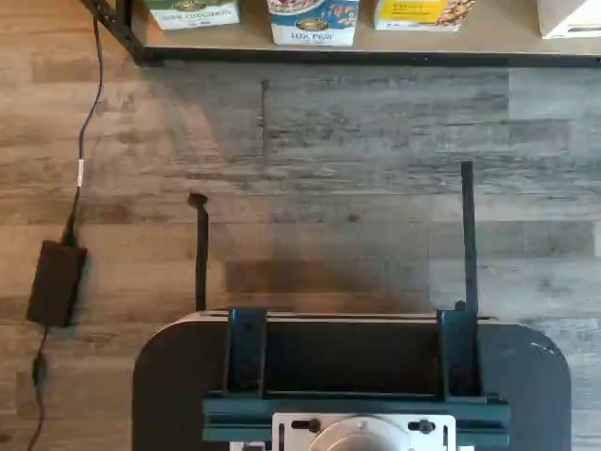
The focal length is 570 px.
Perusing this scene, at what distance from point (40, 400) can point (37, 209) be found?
32.8 centimetres

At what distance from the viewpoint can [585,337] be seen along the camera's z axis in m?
0.964

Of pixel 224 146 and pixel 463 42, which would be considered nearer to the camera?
pixel 463 42

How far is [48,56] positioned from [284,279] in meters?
0.565

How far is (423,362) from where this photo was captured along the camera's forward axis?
65.1 centimetres

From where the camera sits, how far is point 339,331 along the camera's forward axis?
0.657 metres

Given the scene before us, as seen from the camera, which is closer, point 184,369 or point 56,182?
point 184,369

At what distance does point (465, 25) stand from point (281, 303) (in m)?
0.542

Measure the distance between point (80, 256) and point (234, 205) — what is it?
0.277 metres

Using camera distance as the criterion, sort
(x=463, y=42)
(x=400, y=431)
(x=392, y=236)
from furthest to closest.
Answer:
1. (x=392, y=236)
2. (x=463, y=42)
3. (x=400, y=431)

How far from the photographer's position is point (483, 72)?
987 millimetres

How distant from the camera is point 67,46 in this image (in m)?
1.017

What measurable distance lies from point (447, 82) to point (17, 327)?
854 millimetres

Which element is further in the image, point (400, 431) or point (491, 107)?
point (491, 107)

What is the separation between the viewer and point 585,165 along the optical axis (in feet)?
3.197

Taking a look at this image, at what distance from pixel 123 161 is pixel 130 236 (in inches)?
5.16

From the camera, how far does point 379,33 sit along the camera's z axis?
3.010 feet

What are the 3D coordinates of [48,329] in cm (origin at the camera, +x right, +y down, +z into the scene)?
(-43.6, 18.0, 100.2)

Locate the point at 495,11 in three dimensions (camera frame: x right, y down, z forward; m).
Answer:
(0.310, -0.338, 0.917)

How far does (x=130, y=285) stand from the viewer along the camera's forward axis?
999mm

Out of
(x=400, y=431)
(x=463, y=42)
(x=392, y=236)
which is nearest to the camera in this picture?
(x=400, y=431)

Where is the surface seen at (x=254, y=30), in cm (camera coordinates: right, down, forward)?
(-7.3, -30.8, 92.2)

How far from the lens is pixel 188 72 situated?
1.006 meters
